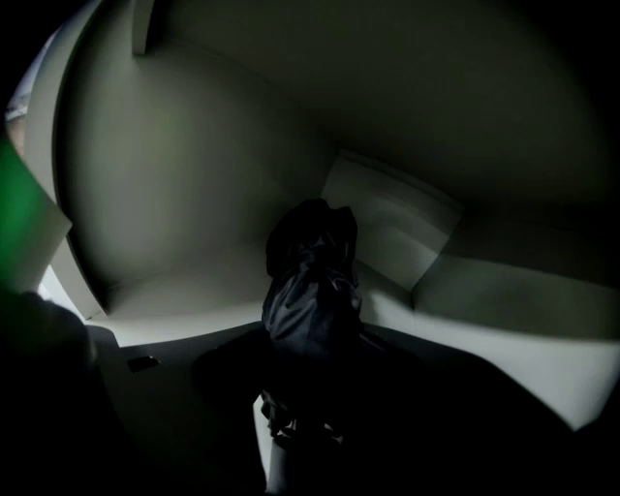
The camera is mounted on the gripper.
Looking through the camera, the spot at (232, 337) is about 6.3cm away.
